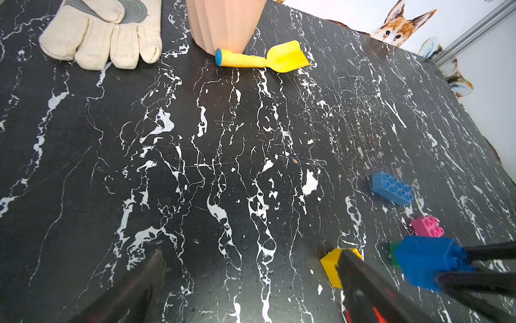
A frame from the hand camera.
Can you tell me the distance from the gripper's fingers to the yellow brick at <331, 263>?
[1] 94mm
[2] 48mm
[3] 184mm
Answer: 3
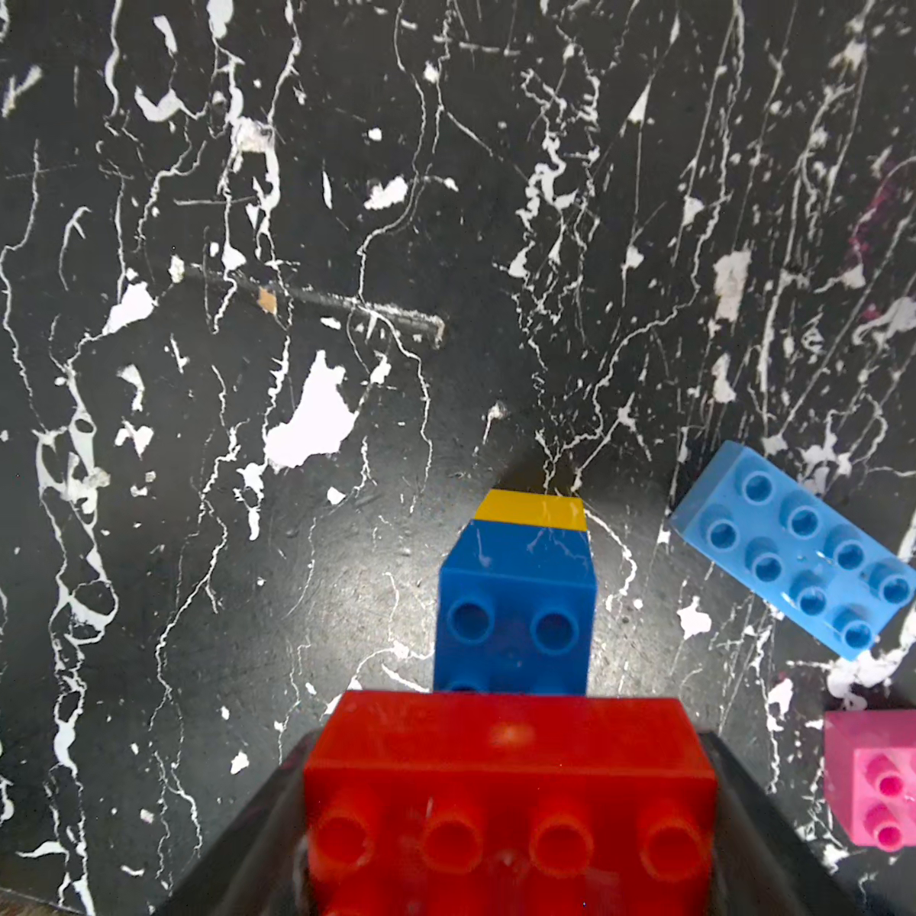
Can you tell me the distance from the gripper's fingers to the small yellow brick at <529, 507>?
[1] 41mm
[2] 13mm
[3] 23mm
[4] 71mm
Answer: 4
